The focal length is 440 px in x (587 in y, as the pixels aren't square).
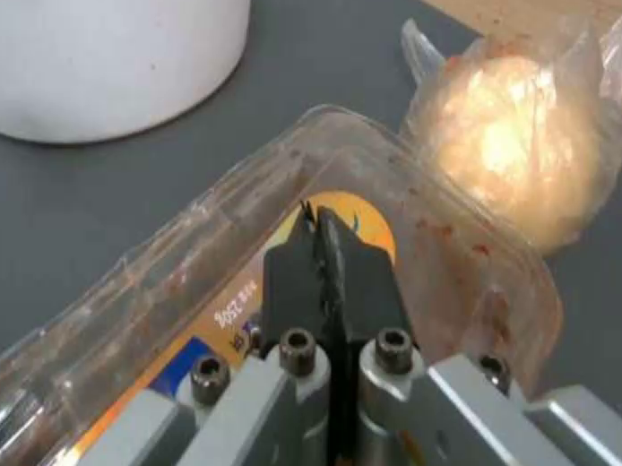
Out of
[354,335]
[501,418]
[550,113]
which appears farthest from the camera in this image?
[550,113]

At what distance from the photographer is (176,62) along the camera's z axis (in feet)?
0.739

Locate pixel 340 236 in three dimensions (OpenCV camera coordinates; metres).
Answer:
(0.008, 0.001, 0.124)

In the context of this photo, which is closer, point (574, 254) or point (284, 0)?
point (574, 254)

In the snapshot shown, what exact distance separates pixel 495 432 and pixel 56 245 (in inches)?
7.39

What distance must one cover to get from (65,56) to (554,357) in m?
0.227

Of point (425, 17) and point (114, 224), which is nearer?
point (114, 224)

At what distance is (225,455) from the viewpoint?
0.208 ft

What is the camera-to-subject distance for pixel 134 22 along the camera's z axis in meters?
0.196

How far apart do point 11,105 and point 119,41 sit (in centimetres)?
6.4

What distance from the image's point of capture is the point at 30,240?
0.190m

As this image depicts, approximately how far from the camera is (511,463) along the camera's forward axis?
6.4 cm

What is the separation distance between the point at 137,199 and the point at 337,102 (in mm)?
124

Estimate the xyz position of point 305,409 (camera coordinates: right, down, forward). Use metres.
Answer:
(-0.001, 0.026, 0.086)

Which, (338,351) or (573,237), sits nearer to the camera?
(338,351)

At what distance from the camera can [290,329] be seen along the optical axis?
0.094 metres

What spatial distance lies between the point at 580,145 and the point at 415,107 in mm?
70

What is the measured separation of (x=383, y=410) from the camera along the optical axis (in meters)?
0.088

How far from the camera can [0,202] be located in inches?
7.95

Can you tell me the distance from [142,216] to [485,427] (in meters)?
0.173

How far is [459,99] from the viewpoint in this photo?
192 mm

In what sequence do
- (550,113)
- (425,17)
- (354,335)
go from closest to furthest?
1. (354,335)
2. (550,113)
3. (425,17)

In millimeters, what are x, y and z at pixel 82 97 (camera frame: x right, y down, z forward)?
(-112, -50, 207)
